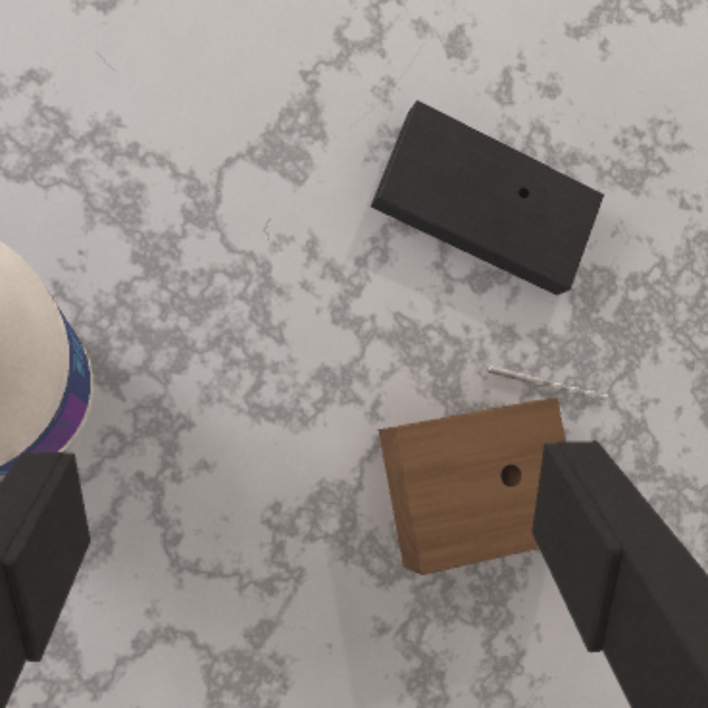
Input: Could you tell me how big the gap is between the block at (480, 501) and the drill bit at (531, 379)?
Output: 0.3 in
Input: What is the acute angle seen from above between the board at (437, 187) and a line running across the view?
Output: 21°
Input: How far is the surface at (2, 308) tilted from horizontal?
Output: 55°
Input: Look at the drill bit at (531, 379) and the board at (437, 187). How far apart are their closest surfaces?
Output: 1.5 in
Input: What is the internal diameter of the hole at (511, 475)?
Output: 0.3 in
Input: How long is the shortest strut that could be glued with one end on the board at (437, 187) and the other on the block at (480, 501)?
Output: 1.9 in
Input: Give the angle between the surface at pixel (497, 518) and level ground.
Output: 0°
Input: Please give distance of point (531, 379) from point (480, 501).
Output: 2.4 in
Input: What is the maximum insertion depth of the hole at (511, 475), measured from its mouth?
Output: 0.4 in
